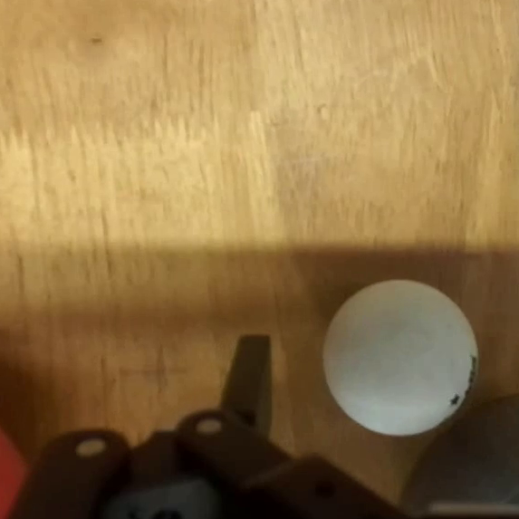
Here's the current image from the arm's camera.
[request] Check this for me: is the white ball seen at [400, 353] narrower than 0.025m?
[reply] No
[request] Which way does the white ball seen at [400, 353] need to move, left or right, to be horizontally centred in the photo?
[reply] left
